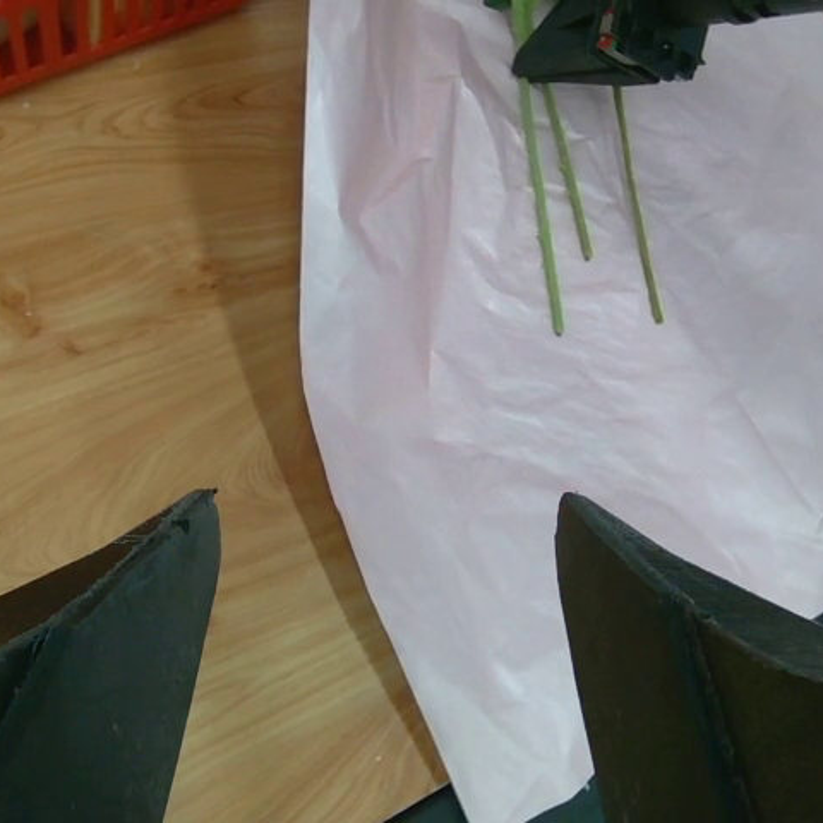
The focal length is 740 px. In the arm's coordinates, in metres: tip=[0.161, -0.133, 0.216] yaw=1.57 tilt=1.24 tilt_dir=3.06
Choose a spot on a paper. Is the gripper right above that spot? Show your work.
Paper: pixel (775, 424)
Spot straight below the gripper: (276, 602)
Gap right in the picture ~ 0.293 m
Gap up in the picture ~ 0.115 m
Picture right, in the arm's axes = (cos(yaw), sin(yaw)) = (cos(1.57), sin(1.57)) = (0.001, 1.000)
Picture up, in the arm's axes = (-sin(yaw), cos(yaw)) = (-1.000, 0.001)
Move = gap right * picture right + gap up * picture up = 0.293 * (0.001, 1.000) + 0.115 * (-1.000, 0.001) = (-0.115, 0.293) m
New position = tip + move = (0.161, -0.133) + (-0.115, 0.293) = (0.046, 0.160) m
Distance to move = sqrt((-0.115)**2 + 0.293**2) = 0.315 m
Lined up (within 0.02 m)? 0.315 >= 0.02, so no
